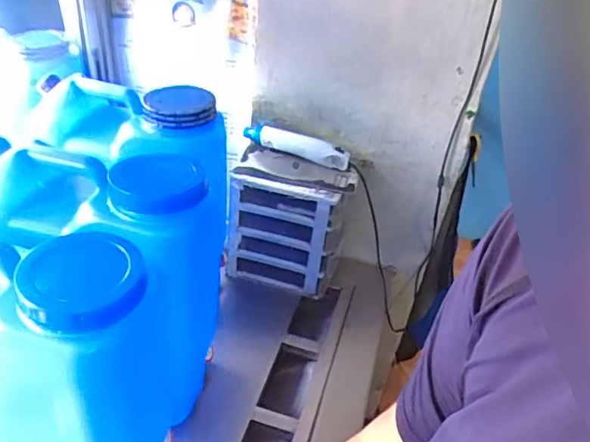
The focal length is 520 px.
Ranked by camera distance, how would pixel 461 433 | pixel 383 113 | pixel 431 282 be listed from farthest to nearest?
pixel 431 282, pixel 383 113, pixel 461 433

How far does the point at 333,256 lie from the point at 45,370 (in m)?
0.63

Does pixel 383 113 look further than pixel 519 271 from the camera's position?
Yes

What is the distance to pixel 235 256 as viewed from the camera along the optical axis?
1.09 metres

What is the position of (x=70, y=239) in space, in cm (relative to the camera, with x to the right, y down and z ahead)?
(-24.1, 2.0, 56.0)

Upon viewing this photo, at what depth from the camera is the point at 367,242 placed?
1106 mm

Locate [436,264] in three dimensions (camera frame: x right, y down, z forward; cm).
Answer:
(31.6, 9.8, 116.7)

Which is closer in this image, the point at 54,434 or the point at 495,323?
the point at 495,323

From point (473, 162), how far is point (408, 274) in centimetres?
28.8

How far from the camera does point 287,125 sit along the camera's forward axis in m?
1.03

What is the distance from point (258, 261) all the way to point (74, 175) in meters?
0.48

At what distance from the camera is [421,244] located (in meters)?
1.12

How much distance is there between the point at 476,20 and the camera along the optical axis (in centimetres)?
84.9

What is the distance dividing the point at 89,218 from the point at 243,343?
1.918 ft

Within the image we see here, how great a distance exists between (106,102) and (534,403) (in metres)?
0.83

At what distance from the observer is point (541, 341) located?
23.1cm

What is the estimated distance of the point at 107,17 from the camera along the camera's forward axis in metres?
0.99

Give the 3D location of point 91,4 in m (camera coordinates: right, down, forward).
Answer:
(-0.373, -0.398, 0.955)

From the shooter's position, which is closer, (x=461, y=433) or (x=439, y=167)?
(x=461, y=433)

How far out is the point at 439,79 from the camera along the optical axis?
914mm

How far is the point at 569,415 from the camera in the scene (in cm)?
20.1

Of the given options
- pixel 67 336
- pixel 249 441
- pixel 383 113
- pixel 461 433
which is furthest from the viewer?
pixel 383 113

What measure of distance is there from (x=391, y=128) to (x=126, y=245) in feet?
1.98
